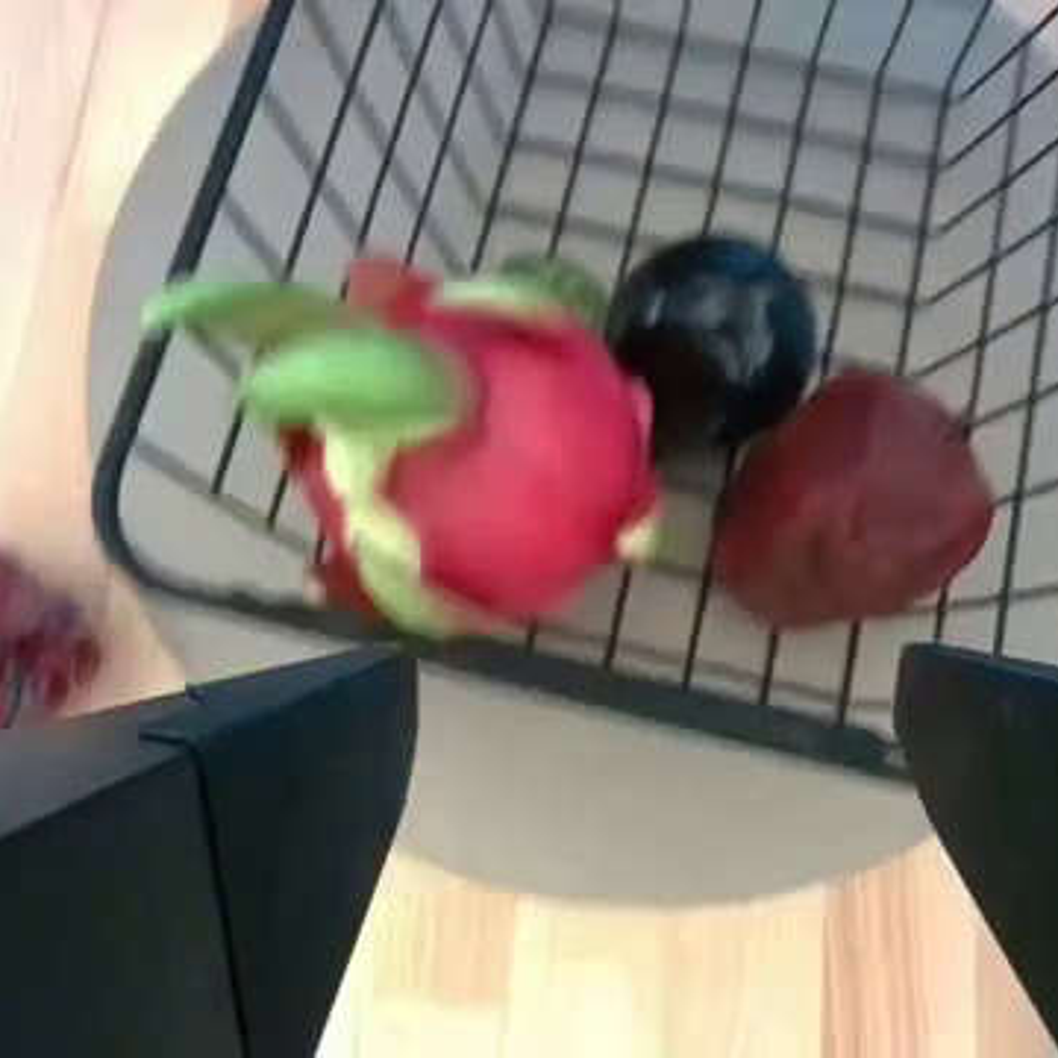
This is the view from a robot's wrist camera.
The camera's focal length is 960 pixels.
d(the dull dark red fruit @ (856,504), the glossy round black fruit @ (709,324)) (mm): 69
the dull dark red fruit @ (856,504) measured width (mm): 79
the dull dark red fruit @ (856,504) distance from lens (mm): 253
